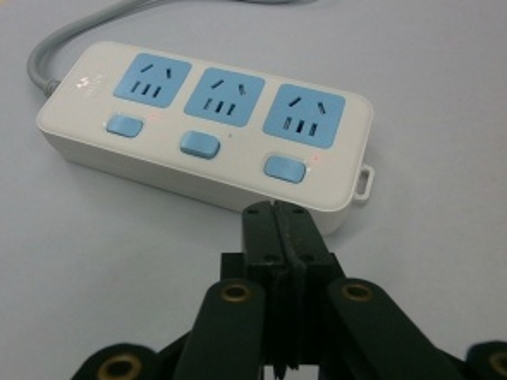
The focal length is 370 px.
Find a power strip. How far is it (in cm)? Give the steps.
Position in the image: (210, 121)
Opposite edges: (56, 89), (372, 171)
Apparent span = sqrt((372 - 56)**2 + (171 - 89)**2) = 326 px
Real span ~ 17.5 cm
Distance from the camera = focal length * real span / apparent span = 370 * 17.5 / 326 = 19.9 cm
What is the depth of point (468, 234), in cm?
18.5
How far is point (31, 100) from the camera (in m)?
0.240
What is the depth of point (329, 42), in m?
0.251
